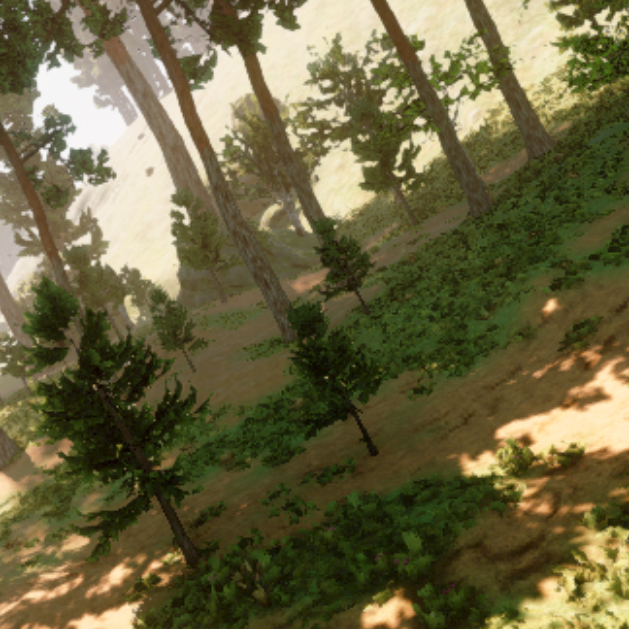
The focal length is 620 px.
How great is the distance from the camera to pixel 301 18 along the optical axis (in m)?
71.1

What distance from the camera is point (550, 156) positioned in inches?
1023

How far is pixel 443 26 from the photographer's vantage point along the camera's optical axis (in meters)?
47.2

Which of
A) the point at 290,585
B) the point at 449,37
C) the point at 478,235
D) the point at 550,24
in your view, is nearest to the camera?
the point at 290,585

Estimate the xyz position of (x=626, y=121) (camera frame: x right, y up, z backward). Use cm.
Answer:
(1033, 653, -2321)

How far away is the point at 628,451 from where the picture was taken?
9.57 metres

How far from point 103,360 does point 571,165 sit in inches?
690

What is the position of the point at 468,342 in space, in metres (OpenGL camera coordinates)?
(3.96, -0.78, -17.44)

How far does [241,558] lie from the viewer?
38.5 feet

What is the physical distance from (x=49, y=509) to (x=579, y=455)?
51.9 ft

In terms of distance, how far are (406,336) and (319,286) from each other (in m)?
10.1

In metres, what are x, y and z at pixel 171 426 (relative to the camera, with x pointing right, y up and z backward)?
(-2.79, -2.17, -11.64)

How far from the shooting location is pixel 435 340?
18.7 metres

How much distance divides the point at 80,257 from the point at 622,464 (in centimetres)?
2986

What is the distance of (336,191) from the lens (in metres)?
42.7

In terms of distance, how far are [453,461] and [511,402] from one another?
214 cm

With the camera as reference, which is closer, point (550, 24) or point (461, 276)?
point (461, 276)

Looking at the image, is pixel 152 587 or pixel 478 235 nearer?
pixel 152 587

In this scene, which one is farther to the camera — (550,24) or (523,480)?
(550,24)

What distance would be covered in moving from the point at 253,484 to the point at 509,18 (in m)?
38.7

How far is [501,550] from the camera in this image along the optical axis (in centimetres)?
875

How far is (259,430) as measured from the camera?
1837 centimetres

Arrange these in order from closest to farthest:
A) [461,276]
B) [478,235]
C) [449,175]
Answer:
[461,276]
[478,235]
[449,175]
